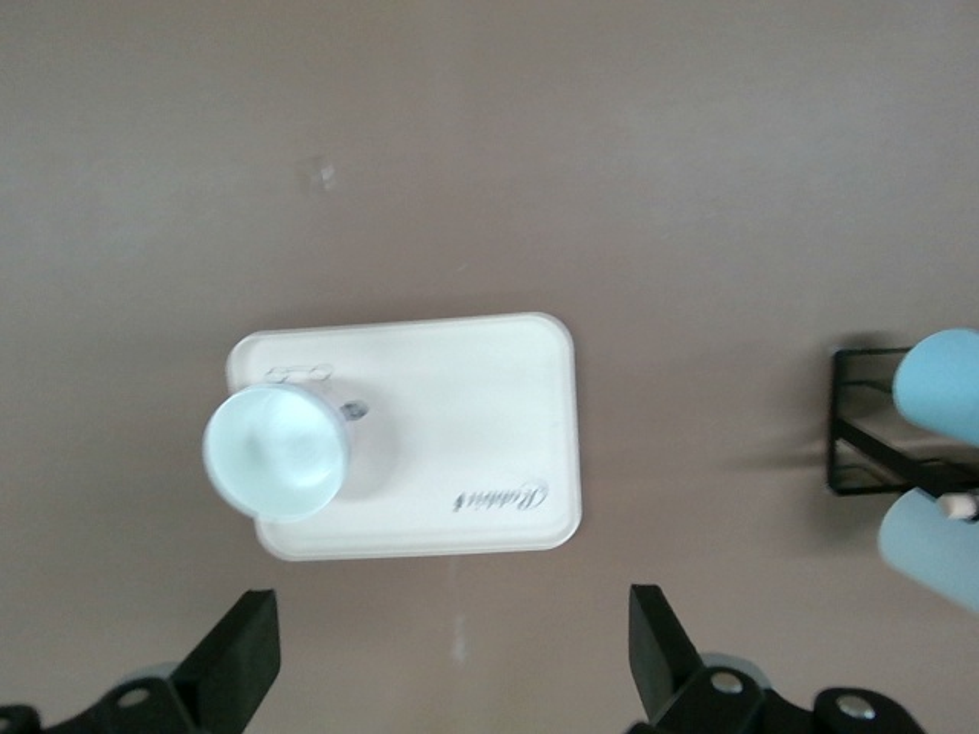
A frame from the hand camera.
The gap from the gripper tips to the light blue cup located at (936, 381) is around 40.1 cm.
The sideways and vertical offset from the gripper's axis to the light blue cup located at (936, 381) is 31.5 cm to the right and 3.6 cm up.
